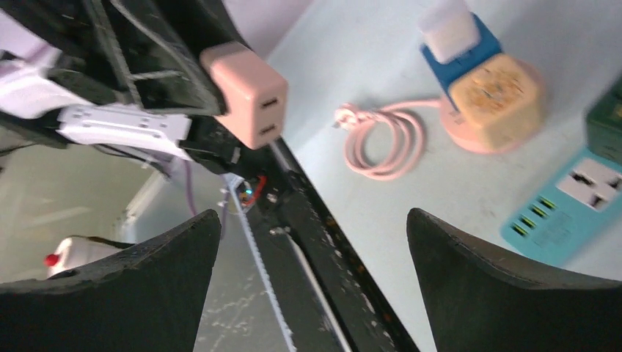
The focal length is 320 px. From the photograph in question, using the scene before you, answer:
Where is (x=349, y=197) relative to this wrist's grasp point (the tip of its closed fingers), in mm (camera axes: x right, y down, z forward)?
(50, 11, 283)

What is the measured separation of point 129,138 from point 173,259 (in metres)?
0.441

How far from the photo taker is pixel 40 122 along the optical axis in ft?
1.475

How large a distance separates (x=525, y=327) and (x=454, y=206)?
0.978ft

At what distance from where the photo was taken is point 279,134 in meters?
0.181

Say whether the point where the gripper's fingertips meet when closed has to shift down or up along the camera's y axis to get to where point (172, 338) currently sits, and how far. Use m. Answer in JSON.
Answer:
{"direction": "down", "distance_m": 0.034}

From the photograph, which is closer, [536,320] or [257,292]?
[536,320]

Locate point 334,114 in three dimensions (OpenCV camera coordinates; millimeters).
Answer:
(34, -100, 508)

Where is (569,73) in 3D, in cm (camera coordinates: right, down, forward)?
(25.8, -10.4, 31.5)

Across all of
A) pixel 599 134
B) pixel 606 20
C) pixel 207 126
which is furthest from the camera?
pixel 207 126

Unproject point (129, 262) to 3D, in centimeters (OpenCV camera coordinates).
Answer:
(-5.0, 2.3, 8.4)

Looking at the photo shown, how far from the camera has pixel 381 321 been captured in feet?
1.138

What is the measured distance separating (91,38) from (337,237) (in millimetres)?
340

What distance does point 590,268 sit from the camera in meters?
0.256

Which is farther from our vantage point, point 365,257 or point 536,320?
point 365,257

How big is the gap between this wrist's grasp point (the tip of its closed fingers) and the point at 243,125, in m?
0.060

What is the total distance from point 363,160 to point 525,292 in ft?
1.223

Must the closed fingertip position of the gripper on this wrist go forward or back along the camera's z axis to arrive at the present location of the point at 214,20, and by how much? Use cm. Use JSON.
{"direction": "forward", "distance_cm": 3.7}

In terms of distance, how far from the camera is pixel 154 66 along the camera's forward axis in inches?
7.73

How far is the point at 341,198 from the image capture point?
1.444 feet

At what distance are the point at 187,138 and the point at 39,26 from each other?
0.233 metres

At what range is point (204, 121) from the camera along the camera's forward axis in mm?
468

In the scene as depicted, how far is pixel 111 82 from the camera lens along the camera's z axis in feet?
0.960

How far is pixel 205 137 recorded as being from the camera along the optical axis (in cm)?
46.0

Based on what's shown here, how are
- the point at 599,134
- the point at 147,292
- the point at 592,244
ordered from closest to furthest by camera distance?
1. the point at 147,292
2. the point at 599,134
3. the point at 592,244

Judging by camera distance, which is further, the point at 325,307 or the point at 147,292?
the point at 325,307

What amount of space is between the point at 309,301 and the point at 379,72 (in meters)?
0.343
